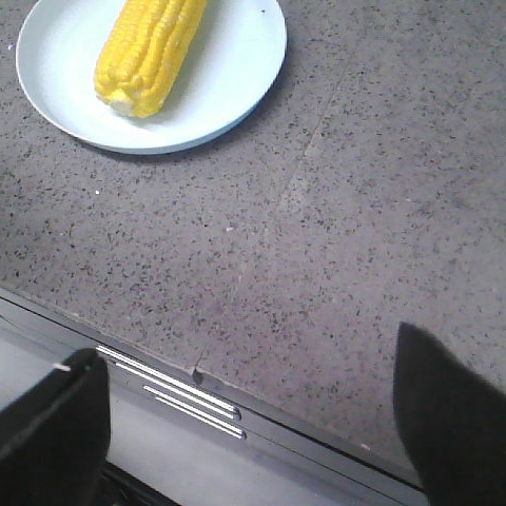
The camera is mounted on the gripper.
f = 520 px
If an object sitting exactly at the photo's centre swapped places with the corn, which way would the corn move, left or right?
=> Right.
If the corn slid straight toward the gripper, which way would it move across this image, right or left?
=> Right.
